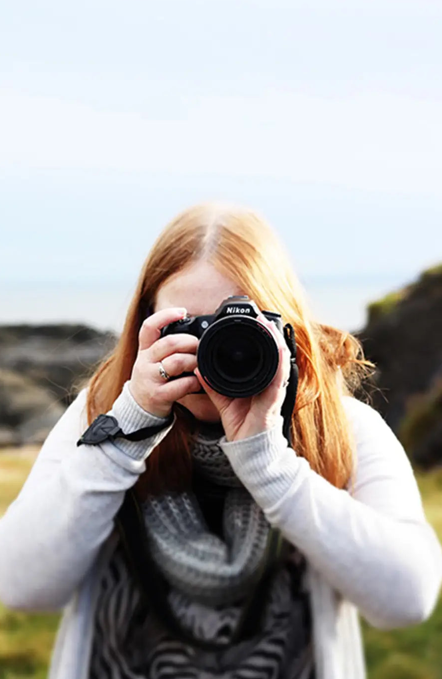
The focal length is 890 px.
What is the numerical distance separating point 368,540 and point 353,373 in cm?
48

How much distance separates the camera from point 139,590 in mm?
1606

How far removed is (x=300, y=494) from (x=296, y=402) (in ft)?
0.75

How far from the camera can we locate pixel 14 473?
22.0 ft

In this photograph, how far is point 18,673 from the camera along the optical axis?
9.10 ft

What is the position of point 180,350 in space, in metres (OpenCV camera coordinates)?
(-0.07, 0.02, 1.50)

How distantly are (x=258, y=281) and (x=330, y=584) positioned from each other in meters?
0.54

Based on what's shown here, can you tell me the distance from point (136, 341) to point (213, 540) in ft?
1.30

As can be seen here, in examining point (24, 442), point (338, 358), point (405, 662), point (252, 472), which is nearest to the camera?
point (252, 472)

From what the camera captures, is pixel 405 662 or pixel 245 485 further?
pixel 405 662

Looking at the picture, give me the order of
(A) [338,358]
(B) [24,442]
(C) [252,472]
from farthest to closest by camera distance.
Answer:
1. (B) [24,442]
2. (A) [338,358]
3. (C) [252,472]

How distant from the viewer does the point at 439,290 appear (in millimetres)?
6745

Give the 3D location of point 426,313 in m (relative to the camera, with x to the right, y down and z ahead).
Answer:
(1.54, -0.20, 6.71)

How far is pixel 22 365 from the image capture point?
11028mm

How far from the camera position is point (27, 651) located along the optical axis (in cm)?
285

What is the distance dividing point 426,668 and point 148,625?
4.60 feet

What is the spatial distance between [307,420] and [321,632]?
0.37 m

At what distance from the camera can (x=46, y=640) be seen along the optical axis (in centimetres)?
292

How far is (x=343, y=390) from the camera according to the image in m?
1.78

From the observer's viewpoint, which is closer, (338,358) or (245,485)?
(245,485)

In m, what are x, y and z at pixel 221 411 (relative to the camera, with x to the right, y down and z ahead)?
(0.00, 0.12, 1.52)

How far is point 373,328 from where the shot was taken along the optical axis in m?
6.98
